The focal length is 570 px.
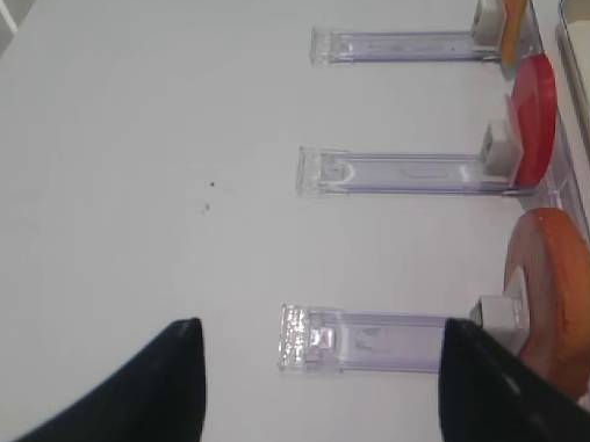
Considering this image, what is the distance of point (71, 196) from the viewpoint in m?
0.41

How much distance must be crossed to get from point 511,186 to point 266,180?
16.8cm

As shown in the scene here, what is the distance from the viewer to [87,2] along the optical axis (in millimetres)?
555

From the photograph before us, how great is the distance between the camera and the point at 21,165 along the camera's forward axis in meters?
0.44

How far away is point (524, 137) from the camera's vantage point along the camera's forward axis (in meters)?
0.35

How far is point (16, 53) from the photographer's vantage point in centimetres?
51.7

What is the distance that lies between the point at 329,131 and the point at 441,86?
10.0 cm

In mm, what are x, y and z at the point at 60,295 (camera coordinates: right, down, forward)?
(-147, 47, 368)

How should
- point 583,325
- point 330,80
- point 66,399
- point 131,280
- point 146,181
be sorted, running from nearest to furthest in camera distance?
point 583,325, point 66,399, point 131,280, point 146,181, point 330,80

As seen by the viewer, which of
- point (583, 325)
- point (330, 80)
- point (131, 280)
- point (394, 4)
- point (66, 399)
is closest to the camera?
point (583, 325)

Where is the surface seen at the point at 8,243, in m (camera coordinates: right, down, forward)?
(-0.193, 0.015, 0.396)

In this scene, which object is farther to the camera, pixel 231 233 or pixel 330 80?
pixel 330 80

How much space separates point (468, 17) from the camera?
0.49 metres

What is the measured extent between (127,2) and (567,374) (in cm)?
49.5

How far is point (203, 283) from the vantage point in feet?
1.19

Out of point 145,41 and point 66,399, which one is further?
point 145,41

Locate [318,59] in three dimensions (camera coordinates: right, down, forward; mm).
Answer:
(20, -136, 477)

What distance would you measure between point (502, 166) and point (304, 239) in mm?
138

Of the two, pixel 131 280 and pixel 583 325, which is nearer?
pixel 583 325

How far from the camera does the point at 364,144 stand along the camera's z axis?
1.371 ft

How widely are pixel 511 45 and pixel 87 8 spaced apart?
38.8 centimetres

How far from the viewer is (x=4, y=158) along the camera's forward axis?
1.453ft

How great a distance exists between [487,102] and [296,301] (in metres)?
0.22
